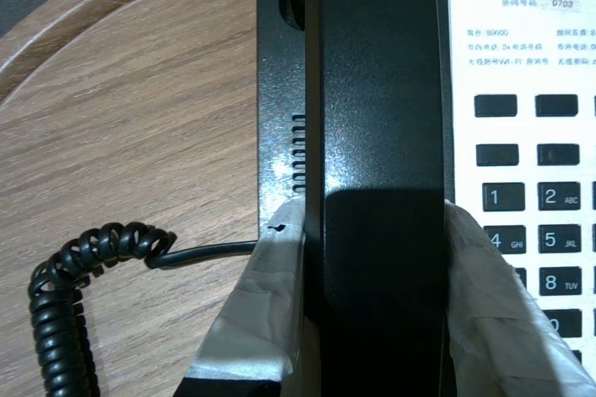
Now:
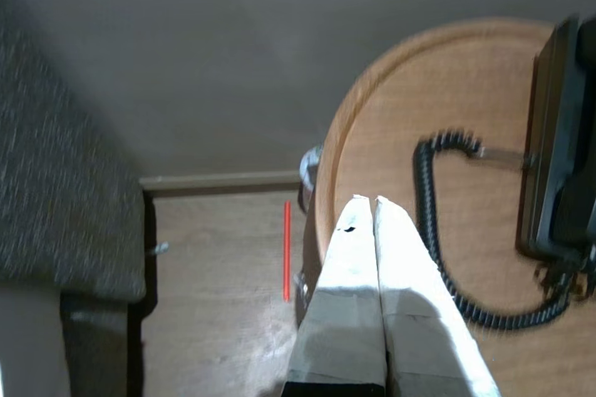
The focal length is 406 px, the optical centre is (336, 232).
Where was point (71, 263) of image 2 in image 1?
out of view
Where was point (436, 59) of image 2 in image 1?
[43, 71]
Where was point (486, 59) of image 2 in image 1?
[150, 35]
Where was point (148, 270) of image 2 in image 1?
hidden
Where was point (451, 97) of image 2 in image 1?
[92, 147]
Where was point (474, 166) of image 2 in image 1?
[168, 274]
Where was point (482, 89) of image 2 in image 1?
[152, 107]
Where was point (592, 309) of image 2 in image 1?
out of view
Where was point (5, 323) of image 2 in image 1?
out of view
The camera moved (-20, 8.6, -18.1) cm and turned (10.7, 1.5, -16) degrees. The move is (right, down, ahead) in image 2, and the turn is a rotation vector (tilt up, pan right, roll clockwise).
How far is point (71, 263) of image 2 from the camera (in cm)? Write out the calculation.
Same point in image 1: out of view, so can't triangulate
Estimated depth ≈ 45.8 cm
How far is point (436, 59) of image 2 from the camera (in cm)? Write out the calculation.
Same point in image 1: (43, 71)
Lens distortion: small
With the camera's turn undone = (43, 71) rotated by (-10.7, -1.5, 16) degrees = (91, 81)
Parallax in x = 91 - 436 = -345 px
Pixels from centre = 91 - 336 = -245 px
Depth = (focal length × move right - pixels from centre × move ahead) / parallax = (406 × (-20) - (-245) × (-18.1)) / (-345) = (-8120 - 4434.5) / (-345) = -12554.5 / (-345) = 36.4 cm
